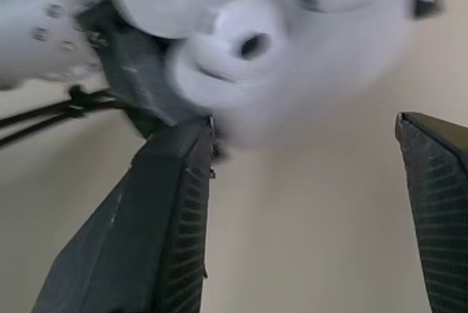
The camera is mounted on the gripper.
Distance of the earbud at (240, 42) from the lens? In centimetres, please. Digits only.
12.6
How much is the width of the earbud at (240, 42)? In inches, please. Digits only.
0.9
